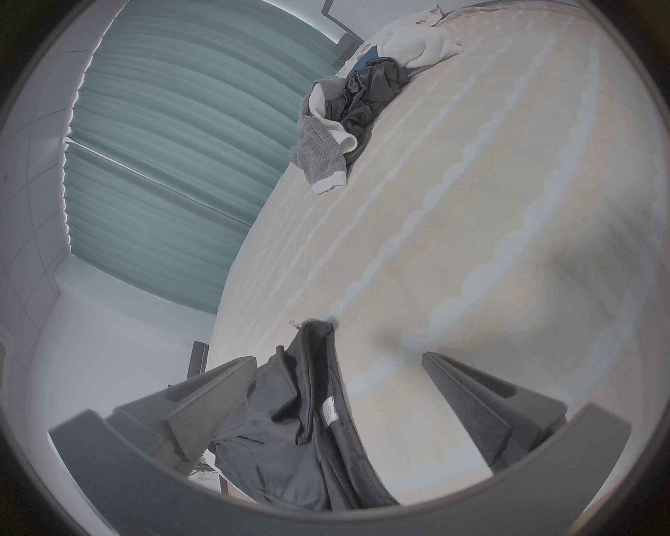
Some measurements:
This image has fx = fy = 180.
How far away from the viewer does point <177, 226> sit? Measure in inches.
Answer:
about 57 in
nearer the camera? point <430, 241> or point <322, 312>
Answer:
point <430, 241>
So how far away from us is point <453, 329> in this picture? Measure in inches.
Answer:
about 4 in
Quick one: point <318, 127> nearer the lens than point <464, 354>? (Y/N)
Answer:
N
dist point <430, 241> to point <322, 312>? Measure in inches.
Answer:
about 5 in
What's the depth of point <417, 400> in this frame? Measure in inches.
Answer:
about 4 in
